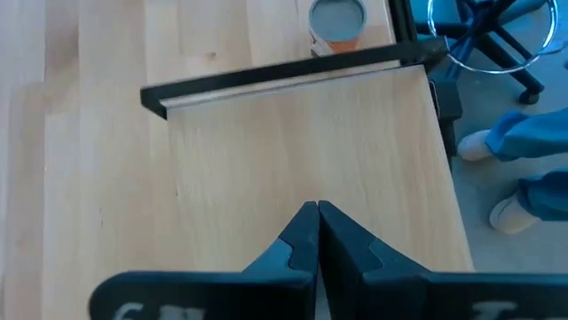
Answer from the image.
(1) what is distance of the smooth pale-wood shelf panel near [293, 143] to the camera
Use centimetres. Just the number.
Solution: 20.7
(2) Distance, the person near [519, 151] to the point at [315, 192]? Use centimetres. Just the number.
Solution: 100.6
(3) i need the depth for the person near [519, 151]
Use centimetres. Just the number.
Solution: 90.2
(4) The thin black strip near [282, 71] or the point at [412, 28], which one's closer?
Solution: thin black strip near [282, 71]
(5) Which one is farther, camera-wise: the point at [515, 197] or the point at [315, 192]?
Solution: point at [515, 197]
